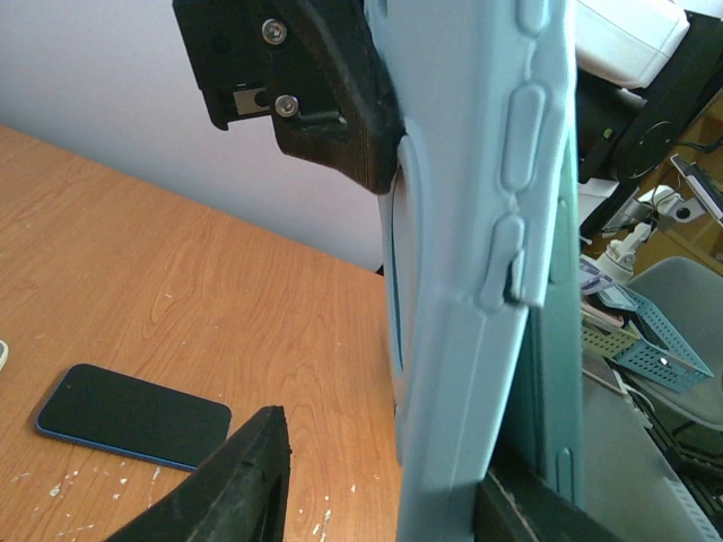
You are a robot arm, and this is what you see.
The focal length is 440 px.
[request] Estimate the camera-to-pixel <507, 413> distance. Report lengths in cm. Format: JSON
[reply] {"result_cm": 6.5}
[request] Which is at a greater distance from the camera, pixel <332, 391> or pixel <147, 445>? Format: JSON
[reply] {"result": "pixel <332, 391>"}
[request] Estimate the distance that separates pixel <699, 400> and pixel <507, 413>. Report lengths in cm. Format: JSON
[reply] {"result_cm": 126.0}
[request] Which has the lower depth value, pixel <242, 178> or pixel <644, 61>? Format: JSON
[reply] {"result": "pixel <644, 61>"}
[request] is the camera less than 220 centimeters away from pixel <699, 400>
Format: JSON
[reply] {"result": true}
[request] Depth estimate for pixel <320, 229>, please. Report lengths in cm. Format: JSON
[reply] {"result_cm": 79.7}
